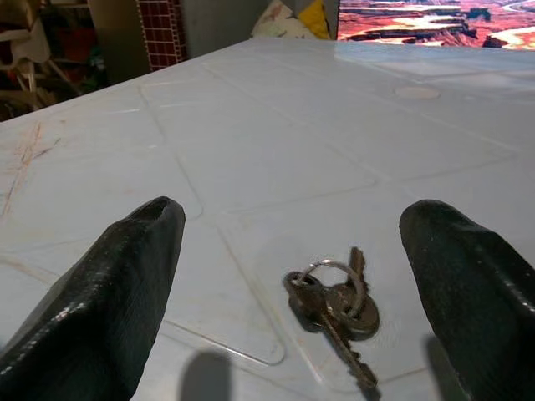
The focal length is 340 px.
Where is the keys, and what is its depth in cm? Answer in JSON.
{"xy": [334, 305], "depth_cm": 13.1}
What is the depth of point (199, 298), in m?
0.141
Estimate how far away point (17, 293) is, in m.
0.146
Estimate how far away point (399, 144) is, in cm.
26.2
